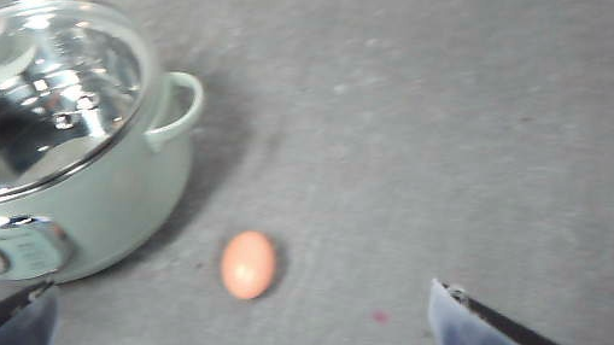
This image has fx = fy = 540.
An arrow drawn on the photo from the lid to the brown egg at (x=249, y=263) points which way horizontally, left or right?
Right

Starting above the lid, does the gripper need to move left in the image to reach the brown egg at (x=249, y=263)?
No

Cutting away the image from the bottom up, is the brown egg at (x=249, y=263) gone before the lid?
Yes

